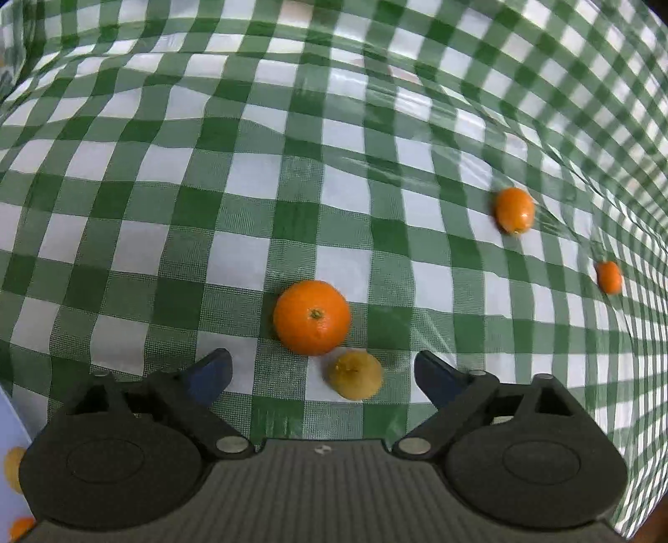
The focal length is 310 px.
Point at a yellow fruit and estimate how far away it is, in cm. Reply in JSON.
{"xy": [355, 376], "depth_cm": 14.8}
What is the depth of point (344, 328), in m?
0.152
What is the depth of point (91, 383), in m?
0.073
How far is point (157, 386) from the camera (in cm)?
8.0
